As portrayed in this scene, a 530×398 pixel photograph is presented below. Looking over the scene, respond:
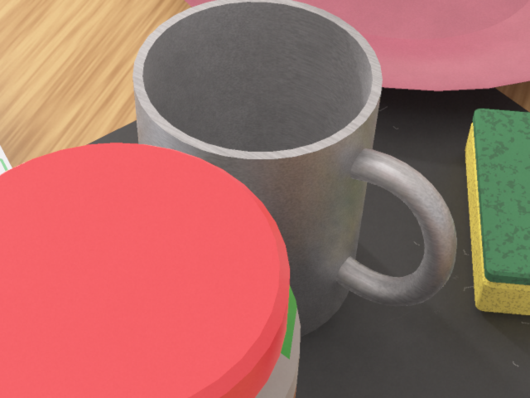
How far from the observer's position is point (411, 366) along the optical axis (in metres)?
0.344

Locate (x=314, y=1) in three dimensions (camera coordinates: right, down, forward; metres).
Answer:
(0.024, -0.096, 0.478)

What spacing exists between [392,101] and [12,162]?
0.544 feet

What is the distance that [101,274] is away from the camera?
0.179m

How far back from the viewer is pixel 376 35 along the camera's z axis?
46.1 cm

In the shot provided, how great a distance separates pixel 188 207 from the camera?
0.191 meters

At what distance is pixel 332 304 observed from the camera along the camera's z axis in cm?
35.1

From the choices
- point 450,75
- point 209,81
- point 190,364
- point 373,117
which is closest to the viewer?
point 190,364

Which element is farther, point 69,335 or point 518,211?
point 518,211

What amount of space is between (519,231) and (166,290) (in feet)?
0.685

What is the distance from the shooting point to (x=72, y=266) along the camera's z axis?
180 millimetres

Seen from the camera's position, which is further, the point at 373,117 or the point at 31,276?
the point at 373,117

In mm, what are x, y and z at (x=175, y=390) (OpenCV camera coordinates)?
(-15, 32, 163)

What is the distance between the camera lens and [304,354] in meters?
0.346

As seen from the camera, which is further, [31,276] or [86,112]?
[86,112]

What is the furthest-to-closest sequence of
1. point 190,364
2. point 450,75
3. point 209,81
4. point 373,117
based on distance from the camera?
point 450,75 → point 209,81 → point 373,117 → point 190,364

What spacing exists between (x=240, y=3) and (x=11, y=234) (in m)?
0.165

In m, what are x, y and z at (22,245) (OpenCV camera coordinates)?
(-0.045, 0.009, 0.183)

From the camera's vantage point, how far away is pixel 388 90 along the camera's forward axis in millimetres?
441

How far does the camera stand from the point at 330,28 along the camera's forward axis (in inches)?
12.78

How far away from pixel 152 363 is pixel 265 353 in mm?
20

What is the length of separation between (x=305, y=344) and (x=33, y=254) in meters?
0.181

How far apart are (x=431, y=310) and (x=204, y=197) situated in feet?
0.613
